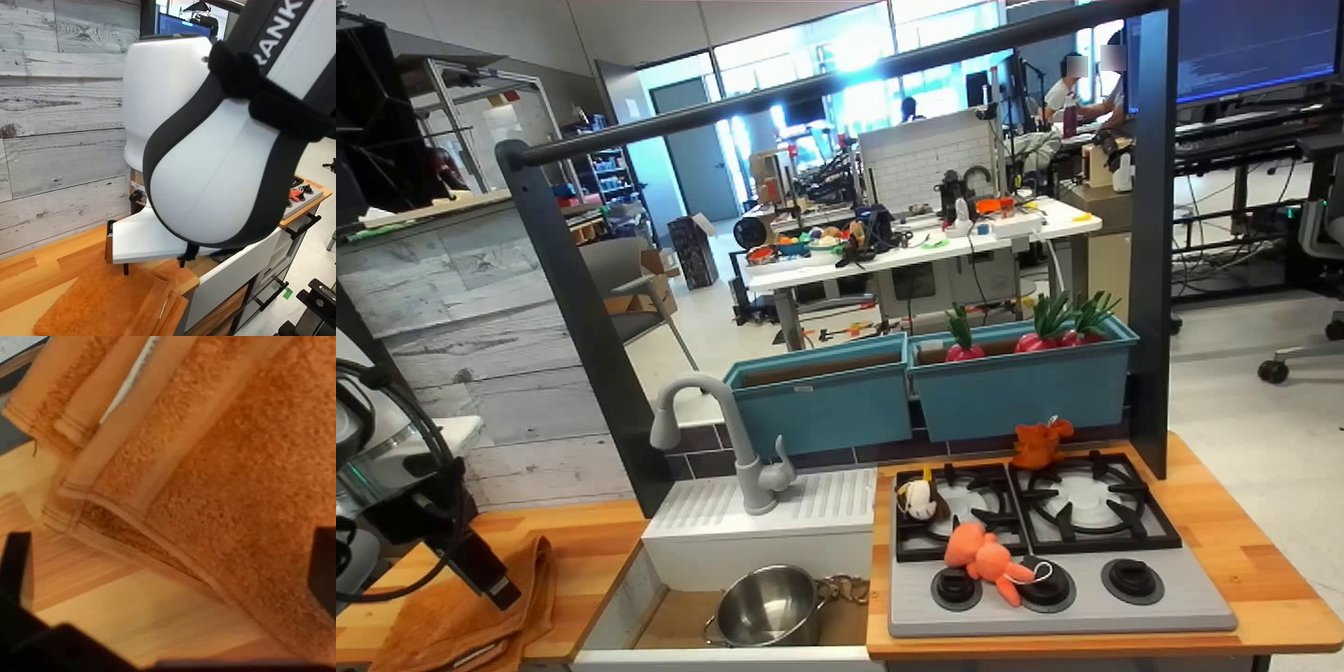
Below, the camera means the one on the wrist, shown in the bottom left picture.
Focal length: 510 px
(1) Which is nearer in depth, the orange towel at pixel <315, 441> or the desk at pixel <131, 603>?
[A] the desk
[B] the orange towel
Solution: B
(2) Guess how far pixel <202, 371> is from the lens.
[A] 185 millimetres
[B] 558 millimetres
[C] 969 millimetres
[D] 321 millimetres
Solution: A
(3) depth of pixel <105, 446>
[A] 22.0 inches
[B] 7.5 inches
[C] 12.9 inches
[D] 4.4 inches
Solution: B
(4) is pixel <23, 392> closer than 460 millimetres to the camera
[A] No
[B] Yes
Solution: B
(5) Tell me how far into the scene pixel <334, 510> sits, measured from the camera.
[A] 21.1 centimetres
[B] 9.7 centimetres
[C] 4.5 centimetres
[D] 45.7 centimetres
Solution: A
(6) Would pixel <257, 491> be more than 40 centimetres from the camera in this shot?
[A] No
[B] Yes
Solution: A
